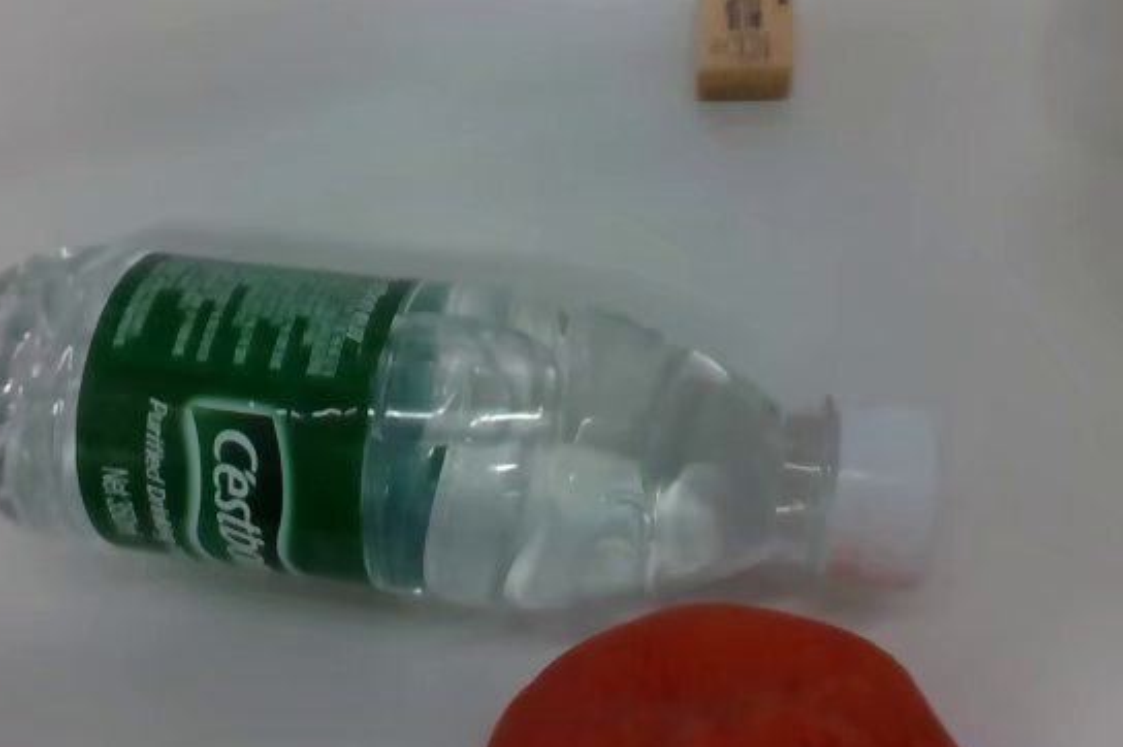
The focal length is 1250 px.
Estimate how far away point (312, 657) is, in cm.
25.7
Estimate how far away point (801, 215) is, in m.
0.288
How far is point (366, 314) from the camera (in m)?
0.225
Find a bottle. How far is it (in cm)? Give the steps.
Position in the image: (459, 442)
Endpoints: (426, 593), (462, 284)
Size in the image = sqrt((462 - 426)^2 + (593 - 284)^2) = 311 px
True size: about 5.8 cm
Distance from the camera = focal length * true size / size in the image = 1250 * 5.8 / 311 = 23.3 cm
